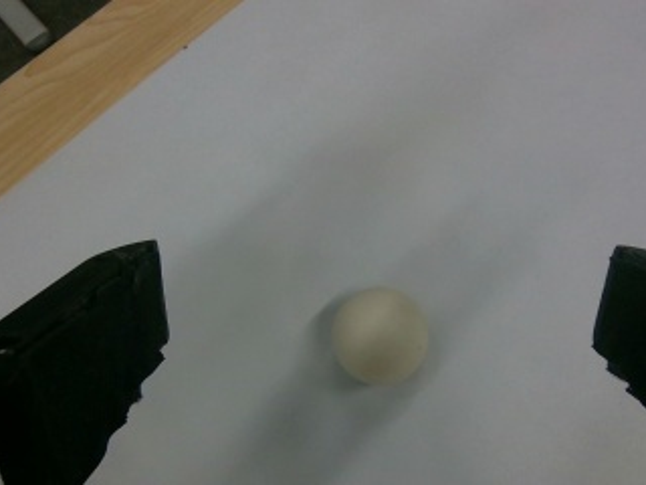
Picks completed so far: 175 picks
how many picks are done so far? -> 175 picks have been completed so far.
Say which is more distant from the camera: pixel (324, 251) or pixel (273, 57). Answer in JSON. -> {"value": "pixel (273, 57)"}
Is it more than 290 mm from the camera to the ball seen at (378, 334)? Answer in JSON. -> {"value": false}
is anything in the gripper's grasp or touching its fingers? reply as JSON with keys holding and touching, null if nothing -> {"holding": null, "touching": null}
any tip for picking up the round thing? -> close slowly and centred, it may roll
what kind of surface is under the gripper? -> plain white surface with a wood edge
